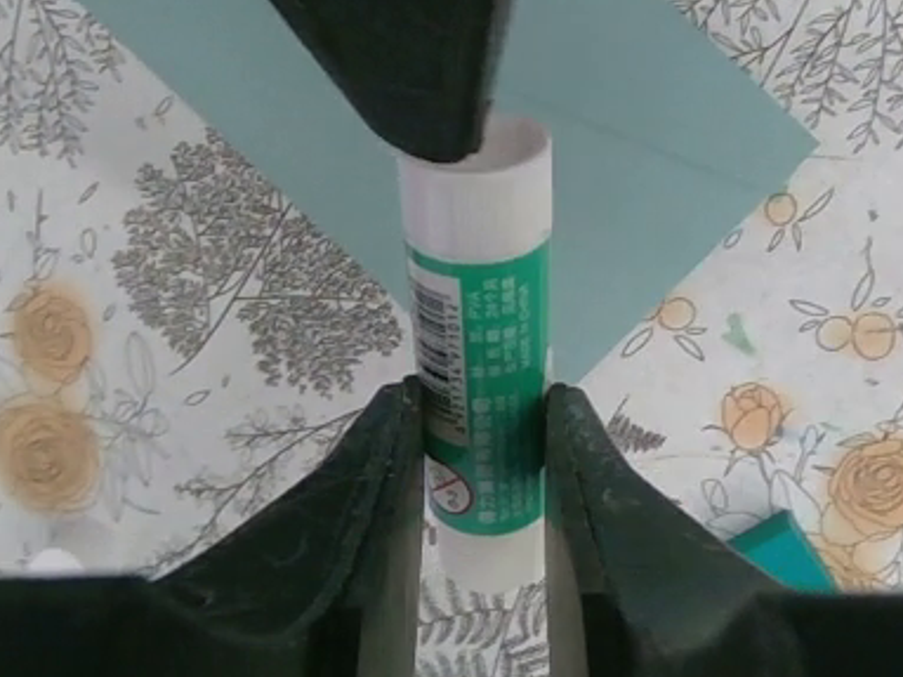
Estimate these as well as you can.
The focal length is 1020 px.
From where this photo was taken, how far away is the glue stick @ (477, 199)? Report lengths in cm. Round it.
12 cm.
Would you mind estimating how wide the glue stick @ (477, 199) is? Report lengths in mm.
17 mm.
